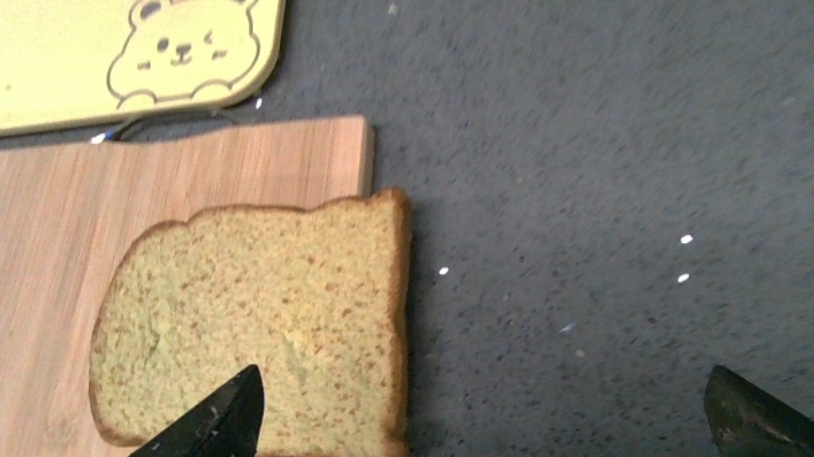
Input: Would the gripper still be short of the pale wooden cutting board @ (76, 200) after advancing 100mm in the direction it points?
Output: yes
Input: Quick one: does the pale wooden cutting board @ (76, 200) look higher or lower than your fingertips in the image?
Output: higher
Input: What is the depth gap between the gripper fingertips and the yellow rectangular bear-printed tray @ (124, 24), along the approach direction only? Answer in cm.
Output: 30.3cm
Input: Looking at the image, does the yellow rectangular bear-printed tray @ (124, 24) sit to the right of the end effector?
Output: no
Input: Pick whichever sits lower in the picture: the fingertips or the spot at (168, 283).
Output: the fingertips
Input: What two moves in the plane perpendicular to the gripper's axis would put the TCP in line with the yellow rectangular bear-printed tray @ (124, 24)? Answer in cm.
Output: 21.1cm to the left, 2.9cm up
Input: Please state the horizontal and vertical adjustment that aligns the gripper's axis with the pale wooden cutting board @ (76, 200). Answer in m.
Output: 0.204m to the left, 0.048m down
